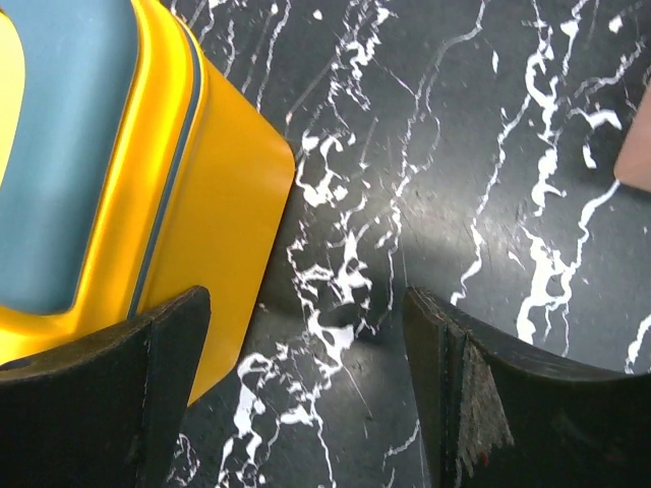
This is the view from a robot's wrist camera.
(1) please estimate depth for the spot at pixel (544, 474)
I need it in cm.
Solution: ~6.4cm
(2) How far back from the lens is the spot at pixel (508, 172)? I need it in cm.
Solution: ~21.0cm
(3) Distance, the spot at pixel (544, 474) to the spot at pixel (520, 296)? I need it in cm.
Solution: ~16.0cm
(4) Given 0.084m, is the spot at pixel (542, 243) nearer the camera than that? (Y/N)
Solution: N
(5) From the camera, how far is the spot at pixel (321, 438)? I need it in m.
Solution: ~0.228m
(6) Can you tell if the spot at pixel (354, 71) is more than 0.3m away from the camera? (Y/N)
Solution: N
